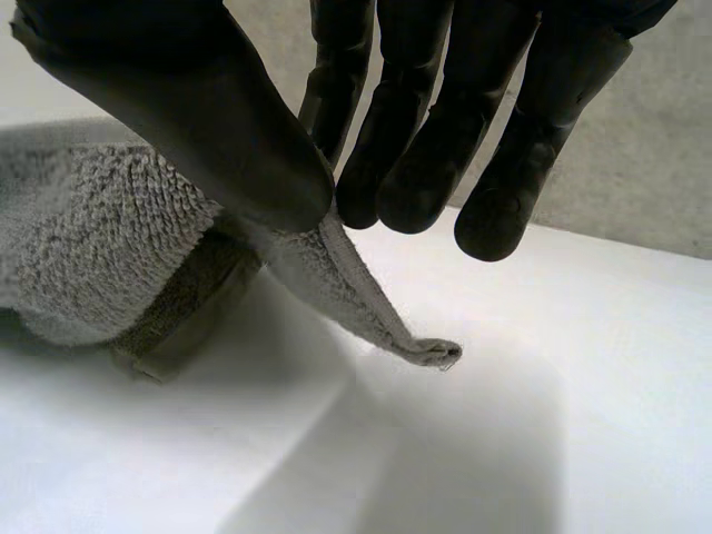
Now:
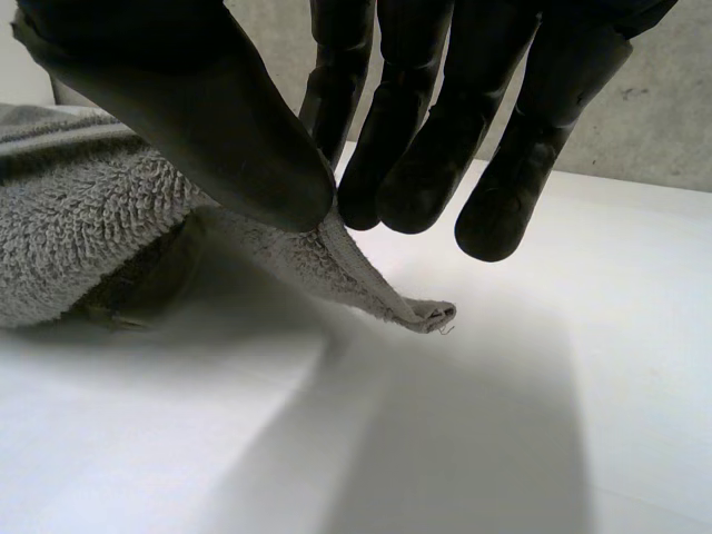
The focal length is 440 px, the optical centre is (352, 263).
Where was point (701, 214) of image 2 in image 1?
out of view
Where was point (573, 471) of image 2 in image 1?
out of view
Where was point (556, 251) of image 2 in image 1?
[701, 363]
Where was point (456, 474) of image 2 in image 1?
out of view
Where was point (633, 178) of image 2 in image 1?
out of view
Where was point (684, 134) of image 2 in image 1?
out of view
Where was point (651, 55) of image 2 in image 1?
out of view
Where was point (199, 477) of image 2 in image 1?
out of view
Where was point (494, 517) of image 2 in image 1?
out of view
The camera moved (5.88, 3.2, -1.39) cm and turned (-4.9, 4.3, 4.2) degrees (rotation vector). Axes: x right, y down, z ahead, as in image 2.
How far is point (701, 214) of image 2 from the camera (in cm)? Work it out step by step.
Match in image 1: out of view, so can't triangulate
Depth by eye ≈ 44.8 cm
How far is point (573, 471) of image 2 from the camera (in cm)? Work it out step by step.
Match in image 1: out of view, so can't triangulate
Depth by eye ≈ 14.0 cm
